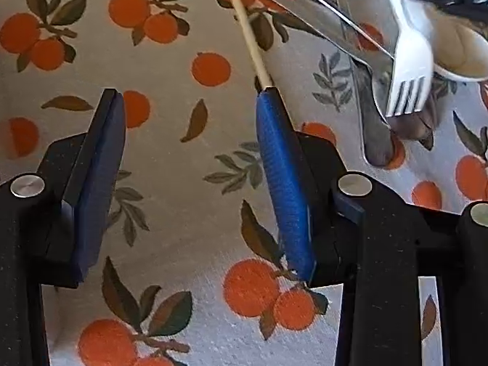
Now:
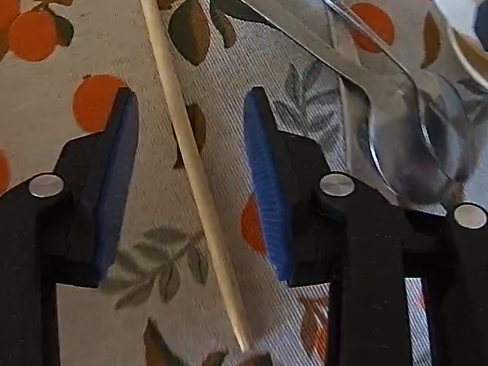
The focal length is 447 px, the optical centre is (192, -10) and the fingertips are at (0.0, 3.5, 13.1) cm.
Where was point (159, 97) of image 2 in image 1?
[247, 66]
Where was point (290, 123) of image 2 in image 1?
[324, 86]
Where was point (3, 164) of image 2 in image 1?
[147, 105]
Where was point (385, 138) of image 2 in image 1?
[381, 95]
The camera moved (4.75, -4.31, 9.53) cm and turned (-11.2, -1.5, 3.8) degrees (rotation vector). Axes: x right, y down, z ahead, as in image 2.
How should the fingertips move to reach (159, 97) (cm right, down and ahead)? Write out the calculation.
In image 1: (247, 66)
Lens distortion: small
Without the rotation = (247, 66) rotated by (11.2, 1.5, -3.8) degrees = (260, -26)
Disparity in y = -26 - 97 = -123 px
Pixels from centre = -26 - (-10) = -16 px
Depth = (focal length * move down - pixels from centre * move ahead) / disparity = (447 * (-4.31) - (-16) * 9.53) / (-123) = (-1926.57 - (-152.48)) / (-123) = -1774.09 / (-123) = 14.4 cm
Right of the camera = (x - centre x) * depth / focal length = (159 - 192) * 14.4 / 447 = -1.1 cm
Down from the camera = (y - centre y) * depth / focal length = (97 - (-10)) * 14.4 / 447 = 3.4 cm
From the fingertips = (right, down, depth) - fingertips = (-1.1, 3.4, 14.4) - (0.0, 3.5, 13.1) = (-1.1, -0.1, 1.3) cm
Between the fingers? maybe
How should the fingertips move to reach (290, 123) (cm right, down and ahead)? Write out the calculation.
In image 1: (324, 86)
Lens distortion: small
Without the rotation = (324, 86) rotated by (11.2, 1.5, -3.8) degrees = (337, -12)
Disparity in y = -12 - 123 = -135 px
Pixels from centre = -12 - (-10) = -2 px
Depth = (focal length * move down - pixels from centre * move ahead) / disparity = (447 * (-4.31) - (-2) * 9.53) / (-135) = (-1926.57 - (-19.06)) / (-135) = -1907.51 / (-135) = 14.1 cm
Right of the camera ~ 3.2 cm
Down from the camera ~ 4.4 cm
From the fingertips = (right, down, depth) - fingertips = (3.2, 4.4, 14.1) - (0.0, 3.5, 13.1) = (3.2, 0.9, 1.0) cm
Between the fingers? maybe
